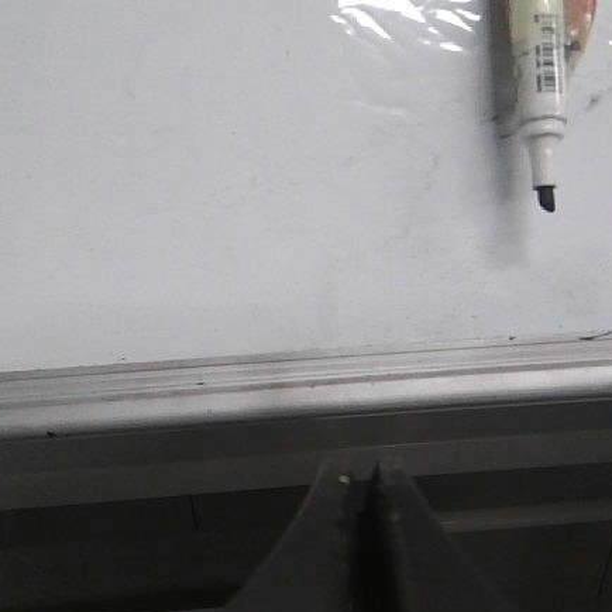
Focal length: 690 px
**Find how much the board at 193,182 is above or below the end effector axis, per the wrist camera.**
up: 3.3 centimeters

**Sideways and up-down adjustment to point the claw at the uncapped marker at 540,99?**
right: 5.7 centimeters / up: 5.7 centimeters

**find the forward offset of the board at 193,182 from the fingertips along the gripper's axis**
approx. 11.8 centimeters

**Estimate the left/right move needed to align the gripper with the board at 193,182.**
left: 5.0 centimeters

**After going 30 centimeters forward, am I still short of the uncapped marker at 540,99?**
no

